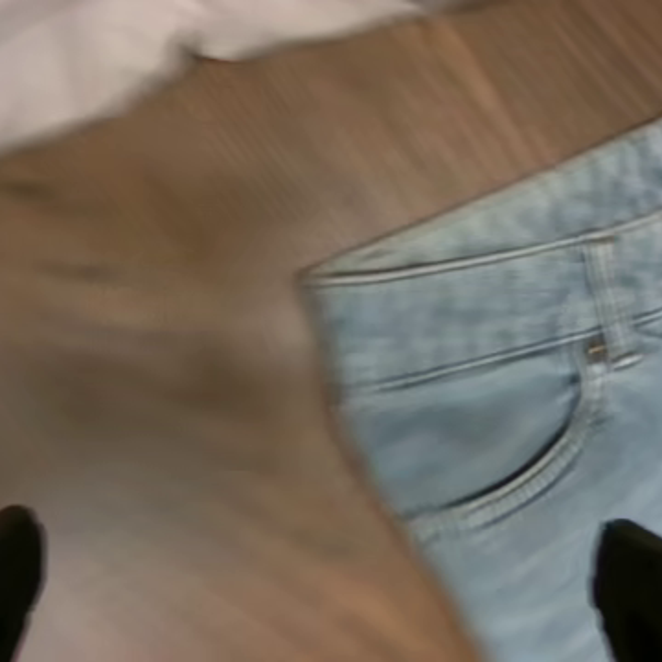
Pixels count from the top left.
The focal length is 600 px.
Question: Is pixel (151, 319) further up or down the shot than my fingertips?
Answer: Pixel (151, 319) is further up in the shot.

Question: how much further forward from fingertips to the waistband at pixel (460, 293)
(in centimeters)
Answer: Roughly 14.9 centimeters.

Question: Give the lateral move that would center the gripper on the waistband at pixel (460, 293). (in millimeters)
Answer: Should be 55 millimeters to the right.

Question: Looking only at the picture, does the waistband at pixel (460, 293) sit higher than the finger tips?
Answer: Yes.

